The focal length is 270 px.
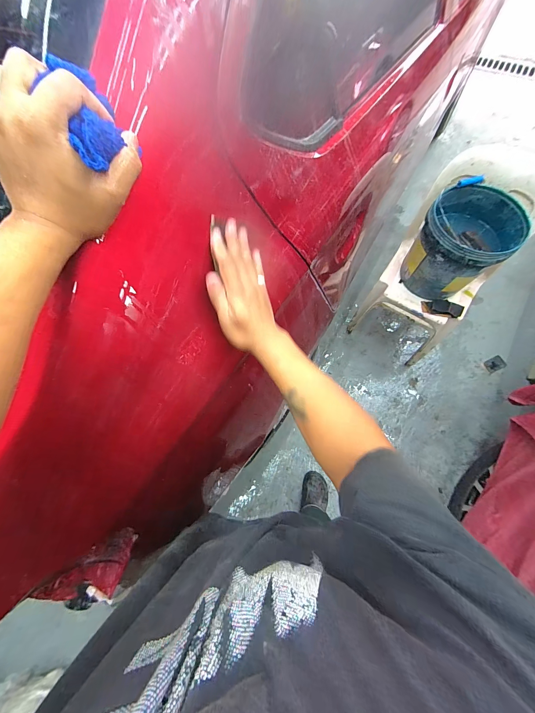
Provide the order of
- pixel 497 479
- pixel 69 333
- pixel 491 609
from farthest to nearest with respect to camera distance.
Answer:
pixel 497 479 > pixel 69 333 > pixel 491 609

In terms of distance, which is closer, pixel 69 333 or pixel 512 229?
pixel 69 333

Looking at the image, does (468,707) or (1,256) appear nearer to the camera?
(468,707)

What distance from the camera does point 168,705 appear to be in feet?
0.536

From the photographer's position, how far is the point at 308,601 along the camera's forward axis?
0.207 meters

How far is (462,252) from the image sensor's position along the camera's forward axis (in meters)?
0.896

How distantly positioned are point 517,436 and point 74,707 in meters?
1.351

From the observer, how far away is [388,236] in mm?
1900

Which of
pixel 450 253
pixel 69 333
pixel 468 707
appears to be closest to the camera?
pixel 468 707

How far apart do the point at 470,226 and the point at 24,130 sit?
1.313 m

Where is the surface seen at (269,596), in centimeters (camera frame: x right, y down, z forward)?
(0.2, 19.8, 22.0)

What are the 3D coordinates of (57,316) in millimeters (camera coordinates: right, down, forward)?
(-242, -46, 308)

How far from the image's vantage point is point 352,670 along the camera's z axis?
0.156 m

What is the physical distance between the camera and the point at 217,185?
2.100ft

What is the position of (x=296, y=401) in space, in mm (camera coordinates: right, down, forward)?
(41, 62, 370)

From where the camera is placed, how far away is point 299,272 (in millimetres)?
535

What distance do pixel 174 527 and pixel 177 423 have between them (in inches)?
13.50

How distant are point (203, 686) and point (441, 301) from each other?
1327 millimetres

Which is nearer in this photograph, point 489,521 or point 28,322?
point 28,322

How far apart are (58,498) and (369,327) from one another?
5.089ft

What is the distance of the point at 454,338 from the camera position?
1.541 m

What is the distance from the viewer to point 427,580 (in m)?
0.181

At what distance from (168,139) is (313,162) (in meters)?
0.322
